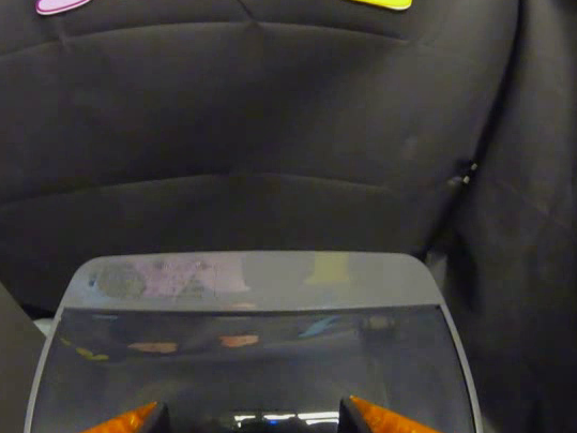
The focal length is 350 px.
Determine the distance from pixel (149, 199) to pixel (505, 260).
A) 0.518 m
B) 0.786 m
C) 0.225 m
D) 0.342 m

B

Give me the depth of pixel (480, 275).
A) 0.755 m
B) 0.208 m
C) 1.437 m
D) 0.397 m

A

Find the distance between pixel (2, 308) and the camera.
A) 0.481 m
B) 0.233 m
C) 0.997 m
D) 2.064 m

B

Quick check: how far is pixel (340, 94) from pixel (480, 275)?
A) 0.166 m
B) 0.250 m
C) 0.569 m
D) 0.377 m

C

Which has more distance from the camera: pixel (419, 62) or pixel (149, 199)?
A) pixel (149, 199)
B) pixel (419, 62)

A

